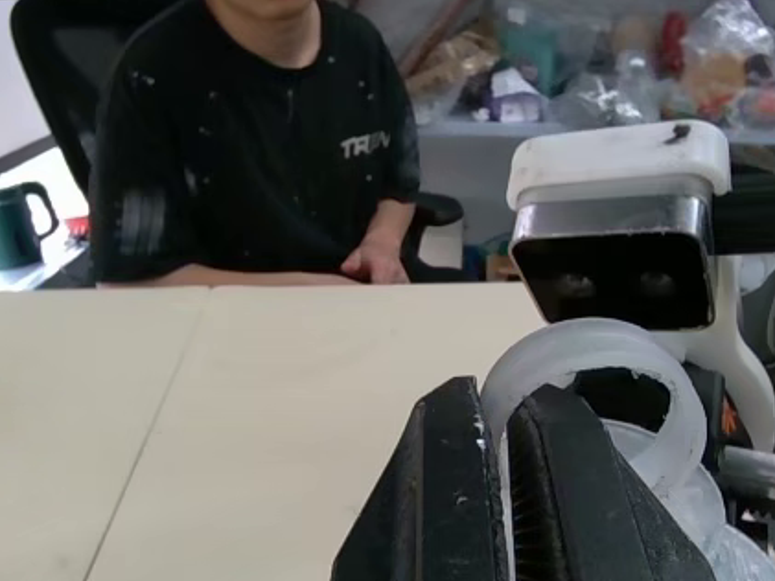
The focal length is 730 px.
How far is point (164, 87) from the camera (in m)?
0.85
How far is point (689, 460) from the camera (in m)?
0.12
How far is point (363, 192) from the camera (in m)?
0.97
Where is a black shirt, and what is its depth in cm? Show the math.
Location: (238, 160)
Edges: (98, 141), (412, 126)
Span in the image = sqrt((412 - 98)^2 + (141 - 126)^2) = 314 px
Real span: about 40.4 cm
Depth = focal length * real span / span in the image = 730 * 40.4 / 314 = 93.9 cm
